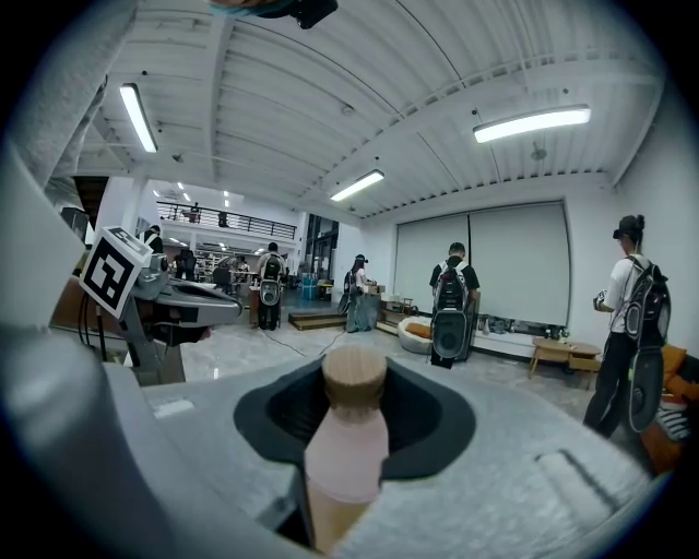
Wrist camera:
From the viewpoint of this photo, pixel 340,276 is 5.67 m away.
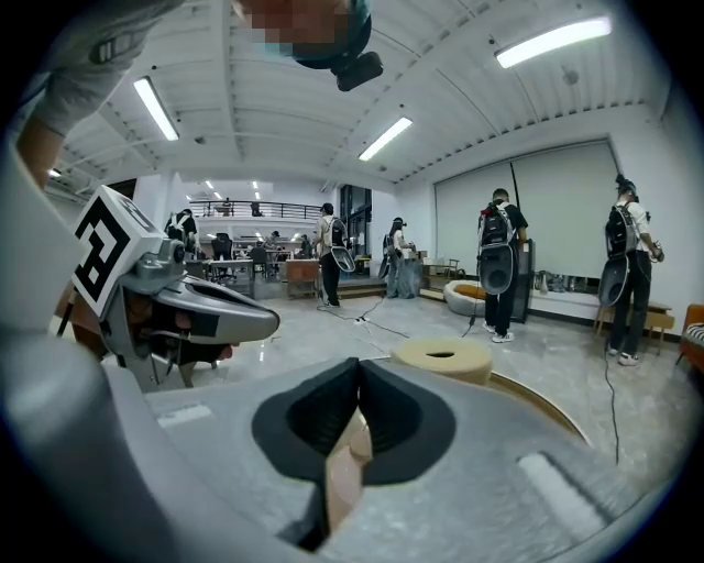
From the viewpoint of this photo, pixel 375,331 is 1.82 m away.
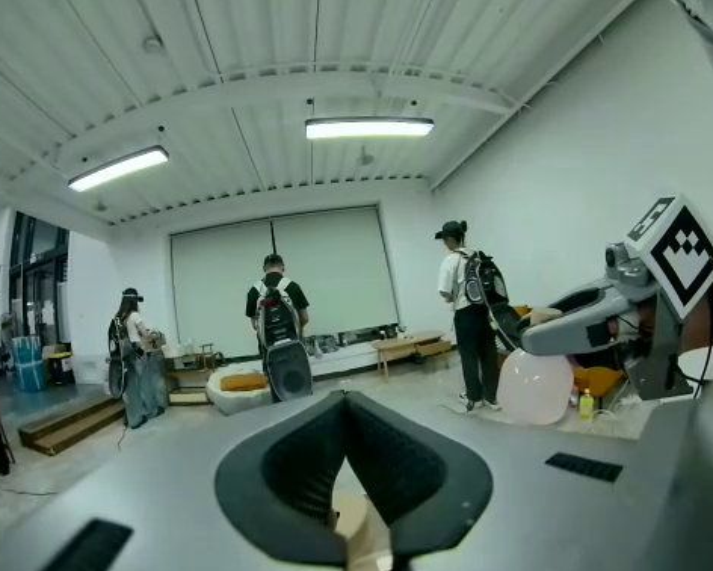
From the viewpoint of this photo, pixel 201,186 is 2.67 m away.
